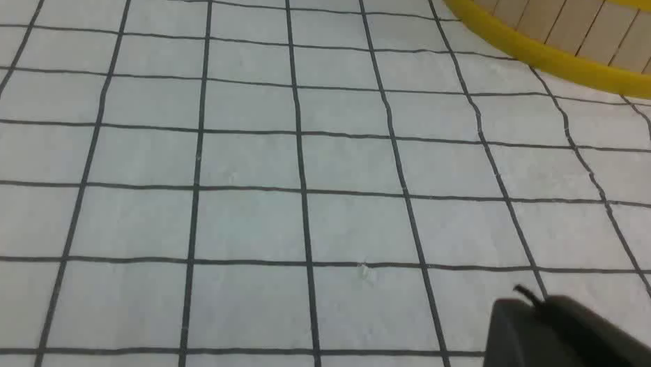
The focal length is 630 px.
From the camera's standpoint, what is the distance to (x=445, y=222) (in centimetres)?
28.0

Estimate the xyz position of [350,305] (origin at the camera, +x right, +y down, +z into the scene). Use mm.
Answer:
(10, 47, 242)

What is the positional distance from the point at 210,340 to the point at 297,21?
217 mm

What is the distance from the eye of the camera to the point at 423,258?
0.865 ft

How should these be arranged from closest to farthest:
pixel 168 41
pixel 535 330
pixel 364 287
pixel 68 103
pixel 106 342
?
pixel 535 330, pixel 106 342, pixel 364 287, pixel 68 103, pixel 168 41

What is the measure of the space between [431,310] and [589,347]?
0.149 metres

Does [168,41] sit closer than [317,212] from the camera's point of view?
No

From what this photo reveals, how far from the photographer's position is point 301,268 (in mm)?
249

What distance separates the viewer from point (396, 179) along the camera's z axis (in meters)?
0.294

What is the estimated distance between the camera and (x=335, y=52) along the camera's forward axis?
358mm

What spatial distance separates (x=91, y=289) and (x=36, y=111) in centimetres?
10.6

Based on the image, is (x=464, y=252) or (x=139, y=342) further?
(x=464, y=252)

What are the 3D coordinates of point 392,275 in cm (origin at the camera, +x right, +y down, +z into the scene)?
(2.7, 3.7, 25.5)

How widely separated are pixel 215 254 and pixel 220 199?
0.029 m

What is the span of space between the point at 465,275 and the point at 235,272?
9.4 cm

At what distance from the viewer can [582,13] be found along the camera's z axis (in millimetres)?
350

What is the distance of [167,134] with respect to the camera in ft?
0.953

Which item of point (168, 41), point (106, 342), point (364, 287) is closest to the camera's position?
point (106, 342)

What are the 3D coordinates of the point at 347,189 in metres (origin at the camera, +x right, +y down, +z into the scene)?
(0.010, 0.003, 0.284)

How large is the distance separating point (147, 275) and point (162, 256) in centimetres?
1.1

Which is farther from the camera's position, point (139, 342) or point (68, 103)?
point (68, 103)

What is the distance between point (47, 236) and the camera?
240 mm

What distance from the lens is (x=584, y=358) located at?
96mm
